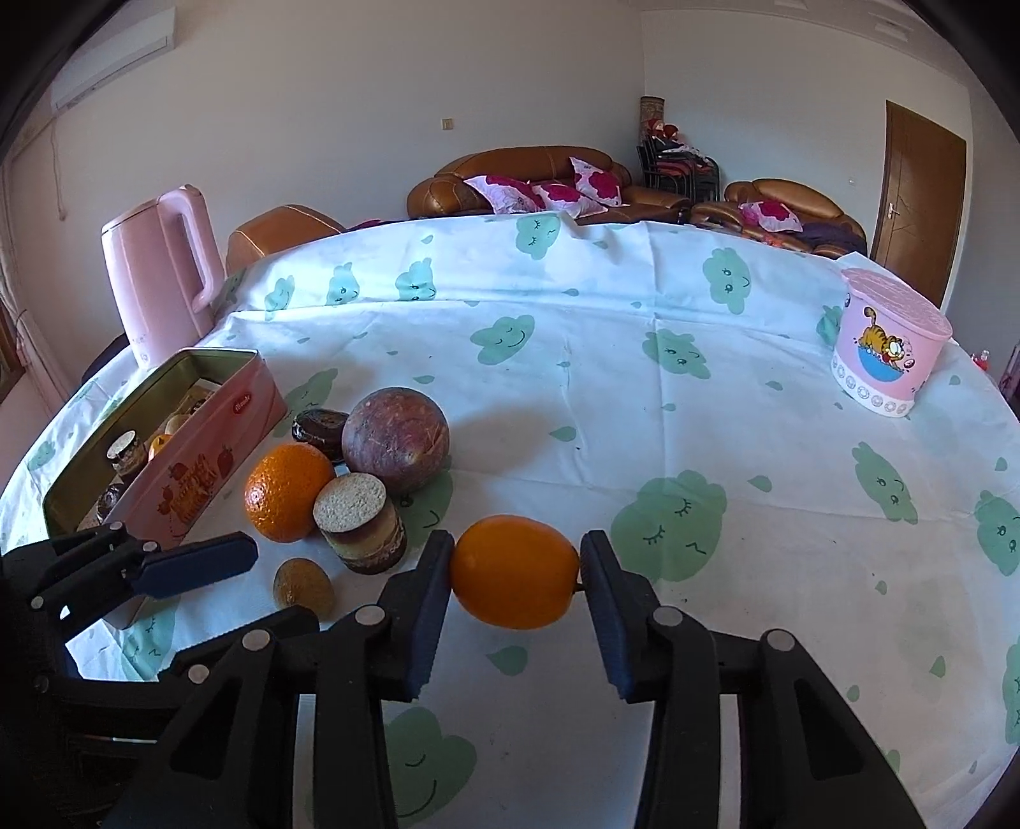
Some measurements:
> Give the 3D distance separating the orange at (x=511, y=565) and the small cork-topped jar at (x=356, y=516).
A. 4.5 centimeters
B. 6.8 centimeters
B.
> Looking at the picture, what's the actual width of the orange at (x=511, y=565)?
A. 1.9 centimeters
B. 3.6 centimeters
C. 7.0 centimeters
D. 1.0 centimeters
B.
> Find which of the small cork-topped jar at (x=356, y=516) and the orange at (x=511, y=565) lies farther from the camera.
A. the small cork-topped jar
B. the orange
A.
